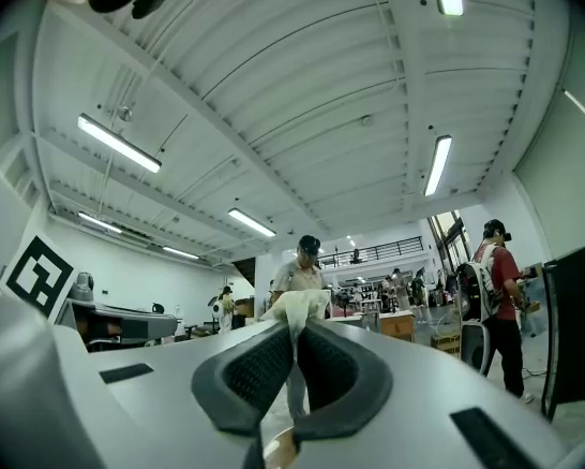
I'd like the distance from the camera to point <330, 154>. Answer in a sentence. Answer: It's 1.91 m away.
From the camera, how far is point <288, 194>? Answer in a sentence. Answer: It's roughly 2.44 m from the lens.
Along the viewing direction, how far away is point <219, 211>? Tell me briefly. Answer: 3.05 m, roughly.
How far away from the viewer does point <219, 215> sit? Tell me briefly. Answer: Roughly 3.16 m from the viewpoint.
Taking depth into account, what's the distance between point <219, 211> and point <423, 142>? Tell me briefly. Answer: Just about 3.54 m.
